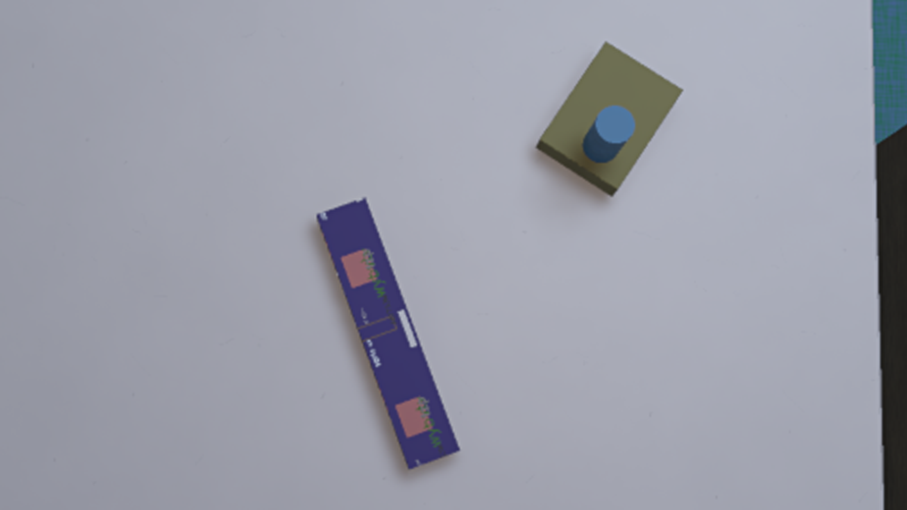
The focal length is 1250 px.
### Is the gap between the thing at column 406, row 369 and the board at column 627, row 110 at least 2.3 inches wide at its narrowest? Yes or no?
Yes

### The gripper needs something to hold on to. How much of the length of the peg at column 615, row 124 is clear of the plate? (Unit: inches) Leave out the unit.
1.8

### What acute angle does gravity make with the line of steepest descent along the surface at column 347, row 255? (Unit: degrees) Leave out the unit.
90

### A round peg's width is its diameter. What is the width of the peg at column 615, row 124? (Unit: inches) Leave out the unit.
0.9

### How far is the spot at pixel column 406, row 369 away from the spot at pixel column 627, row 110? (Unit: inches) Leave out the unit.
7.9

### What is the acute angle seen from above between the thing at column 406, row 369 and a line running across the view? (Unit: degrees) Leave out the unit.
69

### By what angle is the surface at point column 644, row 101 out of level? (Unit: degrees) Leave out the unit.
0

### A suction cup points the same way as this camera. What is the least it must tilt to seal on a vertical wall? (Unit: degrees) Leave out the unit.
79

